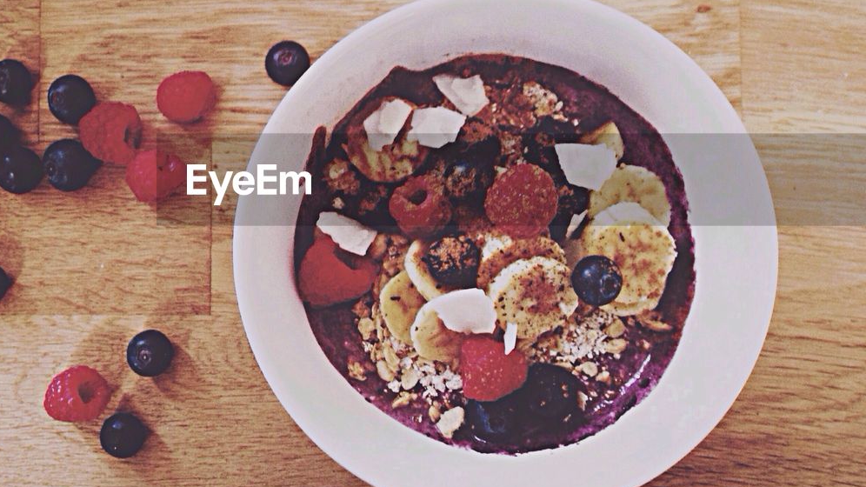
Operator: How far away does the banana slice at (634,261) sit from the point where this was shot?
Robot: 13 inches
Operator: camera to the white ceramic bowl at (714,299) distance pls
Robot: 12 inches
Operator: How far from the camera would you say the spot at (36,150) is?
Robot: 14 inches
